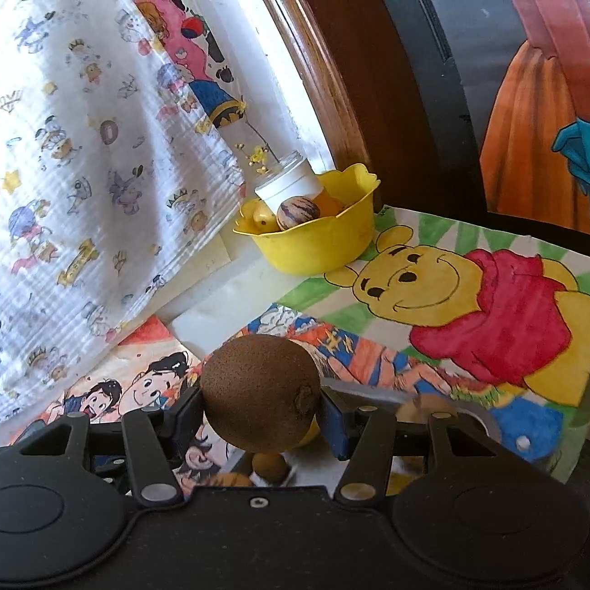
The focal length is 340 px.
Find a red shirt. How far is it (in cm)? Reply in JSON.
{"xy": [518, 330], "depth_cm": 25.5}
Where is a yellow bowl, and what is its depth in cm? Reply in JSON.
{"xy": [317, 246], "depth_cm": 40.6}
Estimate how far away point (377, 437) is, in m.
0.08
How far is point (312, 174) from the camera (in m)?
0.41
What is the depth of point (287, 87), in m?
0.49
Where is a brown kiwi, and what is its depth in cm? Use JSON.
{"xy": [261, 384], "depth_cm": 12.0}
